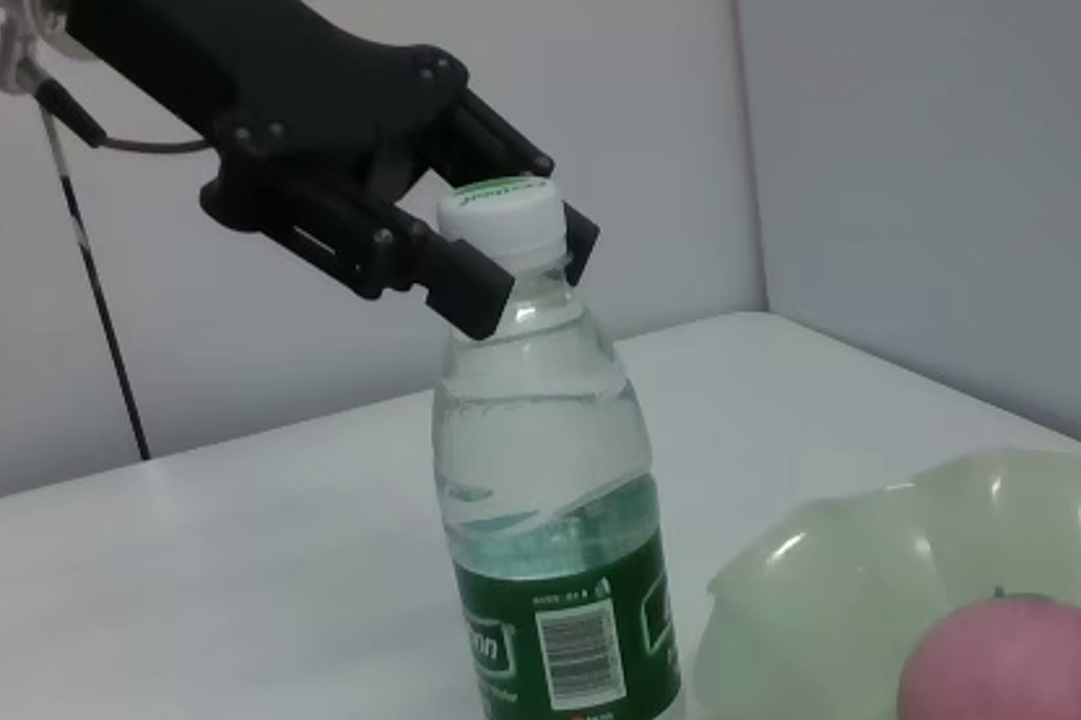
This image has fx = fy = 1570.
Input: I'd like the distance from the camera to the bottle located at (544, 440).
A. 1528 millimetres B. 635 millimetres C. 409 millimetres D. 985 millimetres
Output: C.
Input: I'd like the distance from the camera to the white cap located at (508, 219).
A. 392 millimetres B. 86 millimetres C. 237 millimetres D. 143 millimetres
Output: A.
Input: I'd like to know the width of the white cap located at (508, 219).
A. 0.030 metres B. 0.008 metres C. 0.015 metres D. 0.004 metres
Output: A.
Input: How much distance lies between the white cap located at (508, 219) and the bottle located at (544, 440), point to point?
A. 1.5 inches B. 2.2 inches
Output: B.
